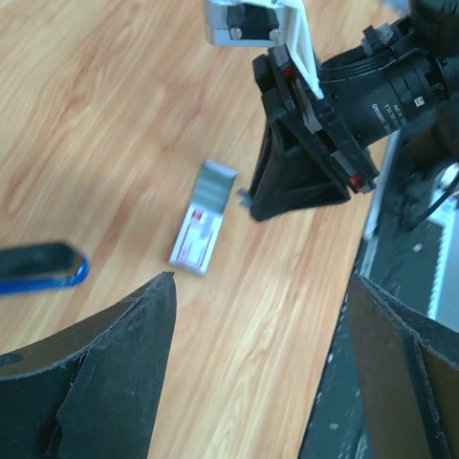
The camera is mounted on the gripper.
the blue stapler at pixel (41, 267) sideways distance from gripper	left 0.177 meters
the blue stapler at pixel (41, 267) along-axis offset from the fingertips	0.105 meters
